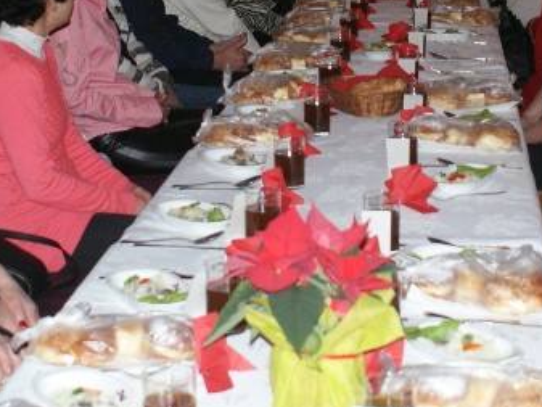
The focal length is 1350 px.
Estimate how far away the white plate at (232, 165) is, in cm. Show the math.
Endpoints: (204, 164), (273, 162)
Real size ≈ 16.3 cm
Size in the image = sqrt((273 - 204)^2 + (164 - 162)^2) = 69 px
Depth = focal length * real size / size in the image = 1350 * 16.3 / 69 = 318.9 cm
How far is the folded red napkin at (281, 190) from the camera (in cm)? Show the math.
Endpoints: (263, 171), (293, 207)
Real size ≈ 8.8 cm
Size in the image = sqrt((293 - 263)^2 + (207 - 171)^2) = 47 px
Depth = focal length * real size / size in the image = 1350 * 8.8 / 47 = 252.8 cm
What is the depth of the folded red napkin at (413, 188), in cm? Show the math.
Endpoints: (385, 186), (436, 186)
Real size ≈ 10.6 cm
Size in the image = 436 - 385 = 51 px
Depth = focal length * real size / size in the image = 1350 * 10.6 / 51 = 280.6 cm
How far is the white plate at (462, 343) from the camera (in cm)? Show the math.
Endpoints: (406, 338), (515, 345)
Real size ≈ 16.5 cm
Size in the image = sqrt((515 - 406)^2 + (345 - 338)^2) = 109 px
Depth = focal length * real size / size in the image = 1350 * 16.5 / 109 = 204.4 cm
